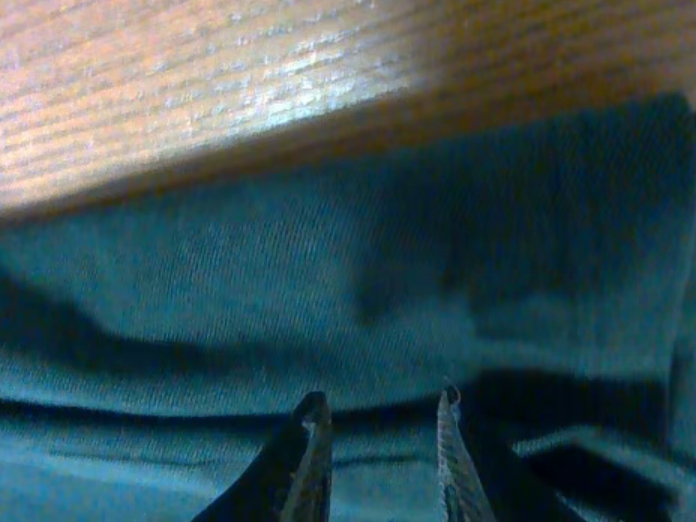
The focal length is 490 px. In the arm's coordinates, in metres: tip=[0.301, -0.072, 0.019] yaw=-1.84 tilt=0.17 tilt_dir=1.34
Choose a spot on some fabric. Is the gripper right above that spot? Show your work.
Fabric: at (494, 261)
Spot straight below the gripper: (395, 364)
Error right in the image ≈ 0.020 m
Error up in the image ≈ 0.028 m
Image right, in the arm's axes = (cos(yaw), sin(yaw)) = (cos(-1.84), sin(-1.84)) = (-0.266, -0.964)
Image up, in the arm's axes = (-sin(yaw), cos(yaw)) = (0.964, -0.266)
Move = error right × image right + error up × image up = 0.020 × (-0.266, -0.964) + 0.028 × (0.964, -0.266) = (0.022, -0.027) m
Goal = tip + move = (0.301, -0.072) + (0.022, -0.027) = (0.323, -0.099) m
Distance to move = √(0.022² + (-0.027)²) = 0.035 m
Lined up (within 0.02 m)? 0.035 ≥ 0.02, so no
